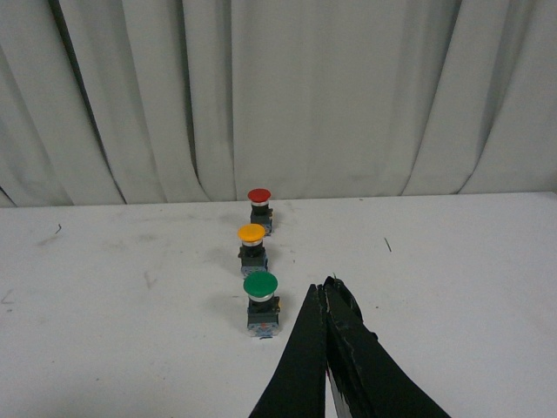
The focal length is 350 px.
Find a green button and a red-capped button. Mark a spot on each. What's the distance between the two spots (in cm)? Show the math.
Green button: at (259, 283), depth ~ 38.1 cm
Red-capped button: at (258, 195), depth ~ 56.8 cm
Offset in the image plane ~ 10.7 cm
Depth offset = 56.8 - 38.1 = 18.7 cm
Total distance = sqrt(offset in the image plane**2 + depth offset**2) = sqrt(10.7**2 + 18.7**2) = 21.5 cm
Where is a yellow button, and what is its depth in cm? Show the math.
Location: (250, 232)
Edges: (238, 233), (265, 233)
Size in pixels = 265 - 238 = 27 px
Physical size ~ 3.7 cm
Distance = focal length * physical size / size in pixels = 350 * 3.7 / 27 = 48.0 cm
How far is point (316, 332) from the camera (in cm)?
7.7
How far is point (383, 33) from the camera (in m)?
0.514
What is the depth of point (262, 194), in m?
0.571
